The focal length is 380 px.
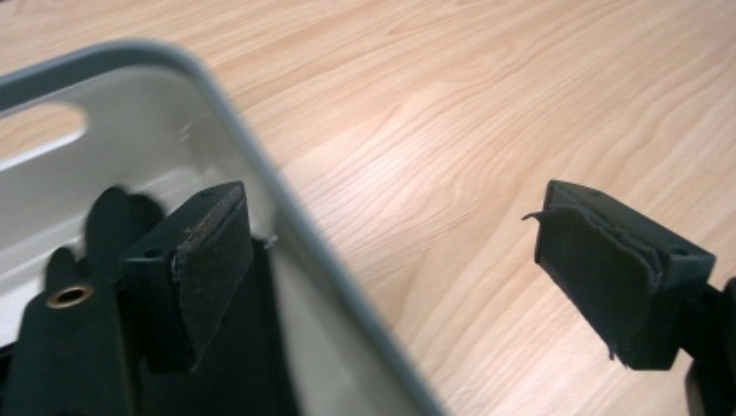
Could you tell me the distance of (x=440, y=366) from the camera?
200 millimetres

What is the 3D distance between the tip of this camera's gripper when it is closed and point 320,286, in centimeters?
11.8

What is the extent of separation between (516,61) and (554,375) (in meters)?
0.240

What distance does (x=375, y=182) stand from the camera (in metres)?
0.247

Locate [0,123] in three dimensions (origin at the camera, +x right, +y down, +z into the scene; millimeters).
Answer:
(-234, -54, 239)

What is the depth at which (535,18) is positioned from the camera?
342mm

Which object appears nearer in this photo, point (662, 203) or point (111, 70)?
point (111, 70)

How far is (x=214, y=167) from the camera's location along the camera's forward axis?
235 mm

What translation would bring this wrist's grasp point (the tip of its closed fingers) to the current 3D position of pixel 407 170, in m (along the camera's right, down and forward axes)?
(0.016, -0.027, 0.142)

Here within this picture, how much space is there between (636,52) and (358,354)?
35.0cm

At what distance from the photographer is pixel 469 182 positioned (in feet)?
0.832

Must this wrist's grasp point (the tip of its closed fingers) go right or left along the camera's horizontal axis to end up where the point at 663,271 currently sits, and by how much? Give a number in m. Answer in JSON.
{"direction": "right", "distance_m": 0.041}

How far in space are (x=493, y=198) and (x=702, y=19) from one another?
0.316 m

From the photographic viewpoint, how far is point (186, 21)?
0.980ft

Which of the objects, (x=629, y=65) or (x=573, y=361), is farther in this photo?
(x=629, y=65)

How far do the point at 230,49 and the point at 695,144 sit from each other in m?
0.365

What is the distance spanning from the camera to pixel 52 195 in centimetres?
19.5

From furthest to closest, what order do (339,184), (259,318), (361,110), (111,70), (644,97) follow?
(644,97) → (361,110) → (339,184) → (259,318) → (111,70)

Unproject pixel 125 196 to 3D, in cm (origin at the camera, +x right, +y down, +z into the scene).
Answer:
(-14.1, -0.7, 21.7)

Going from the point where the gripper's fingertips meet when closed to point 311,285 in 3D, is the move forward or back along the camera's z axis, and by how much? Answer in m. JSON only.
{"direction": "forward", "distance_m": 0.104}

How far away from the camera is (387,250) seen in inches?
8.93

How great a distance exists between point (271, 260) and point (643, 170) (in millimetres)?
267

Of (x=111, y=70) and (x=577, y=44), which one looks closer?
(x=111, y=70)

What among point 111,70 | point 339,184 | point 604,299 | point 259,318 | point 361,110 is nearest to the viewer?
point 604,299

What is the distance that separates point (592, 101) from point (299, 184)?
24.1 cm

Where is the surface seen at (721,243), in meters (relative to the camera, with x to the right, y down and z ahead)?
(0.235, 0.023, 0.249)

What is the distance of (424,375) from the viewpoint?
0.197 m
